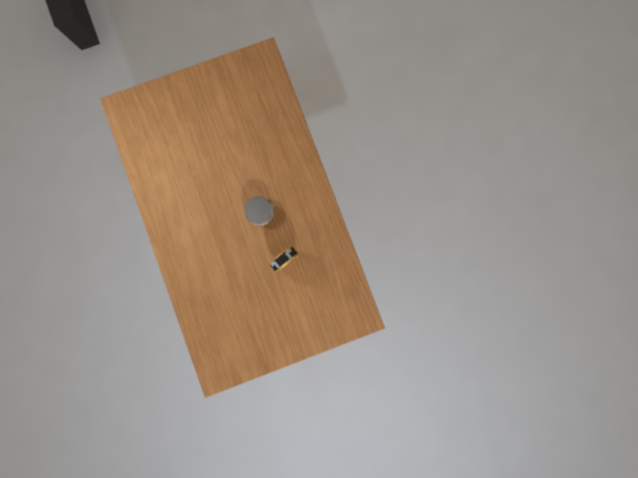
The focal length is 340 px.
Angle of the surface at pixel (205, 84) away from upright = 90 deg
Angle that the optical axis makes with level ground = 87 deg
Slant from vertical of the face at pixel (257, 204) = 90 deg
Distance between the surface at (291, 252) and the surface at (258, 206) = 17.3 centimetres
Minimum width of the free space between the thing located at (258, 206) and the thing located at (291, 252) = 10.1 centimetres
